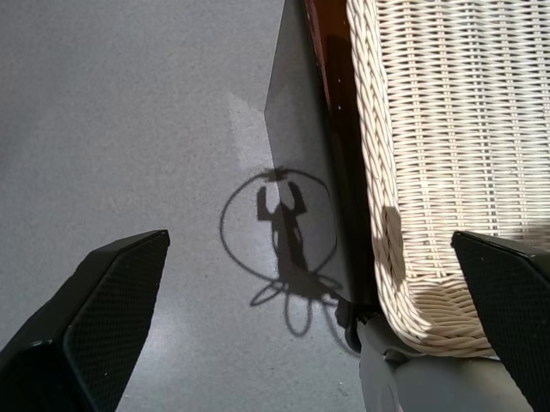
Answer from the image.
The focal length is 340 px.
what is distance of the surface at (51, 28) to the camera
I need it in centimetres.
60.4 cm
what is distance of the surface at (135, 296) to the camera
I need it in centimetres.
8.8 cm
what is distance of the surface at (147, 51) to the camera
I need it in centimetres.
58.9 cm
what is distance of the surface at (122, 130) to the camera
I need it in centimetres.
59.4 cm
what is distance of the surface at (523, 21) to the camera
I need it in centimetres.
24.3 cm
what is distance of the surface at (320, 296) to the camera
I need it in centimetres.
57.8 cm
